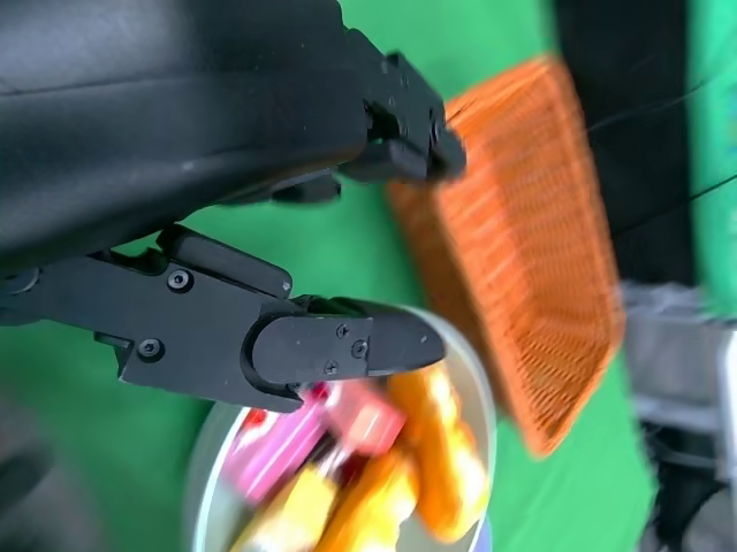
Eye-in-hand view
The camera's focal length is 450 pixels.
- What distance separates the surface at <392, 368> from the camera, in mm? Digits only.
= 147
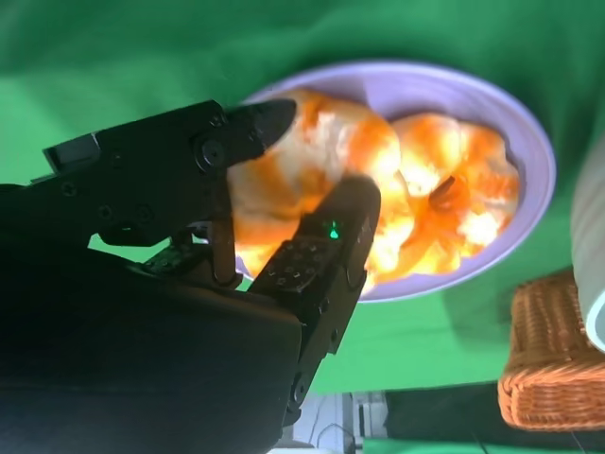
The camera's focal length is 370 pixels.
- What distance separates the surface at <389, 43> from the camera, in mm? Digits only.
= 152
